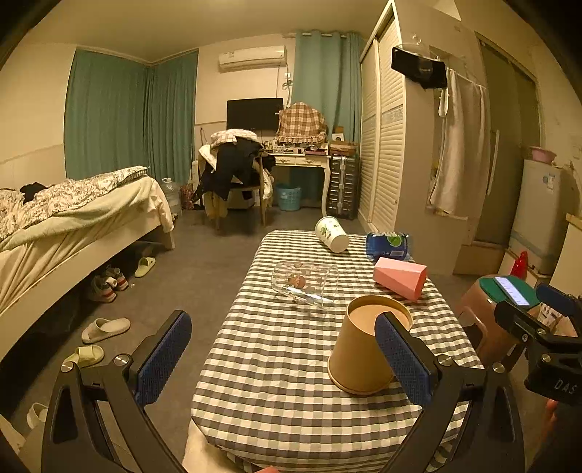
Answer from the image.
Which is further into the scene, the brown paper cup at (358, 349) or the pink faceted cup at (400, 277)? The pink faceted cup is further.
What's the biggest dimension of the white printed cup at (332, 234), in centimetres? Somewhere around 10.4 centimetres.
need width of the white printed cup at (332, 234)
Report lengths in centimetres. Something like 6.2 centimetres.
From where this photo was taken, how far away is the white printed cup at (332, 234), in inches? Somewhere near 20.8 inches.
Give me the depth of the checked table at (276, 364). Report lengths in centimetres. It's about 24.9 centimetres away.
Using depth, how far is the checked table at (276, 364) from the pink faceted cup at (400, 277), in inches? ~10.1 inches
